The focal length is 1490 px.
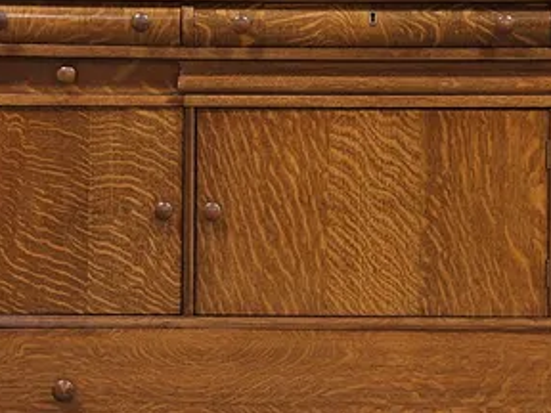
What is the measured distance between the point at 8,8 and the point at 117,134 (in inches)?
11.6

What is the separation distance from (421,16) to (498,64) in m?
0.16

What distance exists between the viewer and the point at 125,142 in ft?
8.76

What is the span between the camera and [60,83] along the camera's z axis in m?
2.67

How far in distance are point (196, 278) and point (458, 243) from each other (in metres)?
0.47

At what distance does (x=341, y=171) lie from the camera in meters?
2.64

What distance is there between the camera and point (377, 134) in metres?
2.64

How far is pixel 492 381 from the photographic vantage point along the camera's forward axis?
2.64 metres

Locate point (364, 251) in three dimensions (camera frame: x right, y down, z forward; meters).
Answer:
(0.16, 0.08, 2.65)

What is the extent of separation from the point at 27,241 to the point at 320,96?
583 mm

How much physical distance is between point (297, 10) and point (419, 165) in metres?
0.35

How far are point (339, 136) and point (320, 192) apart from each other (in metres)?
0.10

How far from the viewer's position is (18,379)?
2.70 metres

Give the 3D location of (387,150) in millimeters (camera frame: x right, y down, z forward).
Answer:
(199, -100, 2638)

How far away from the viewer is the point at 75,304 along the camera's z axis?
270cm

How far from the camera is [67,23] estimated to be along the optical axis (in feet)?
8.68

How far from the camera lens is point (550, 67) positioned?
2.61 meters

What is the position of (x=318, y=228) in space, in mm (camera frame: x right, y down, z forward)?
(77, 39, 2657)
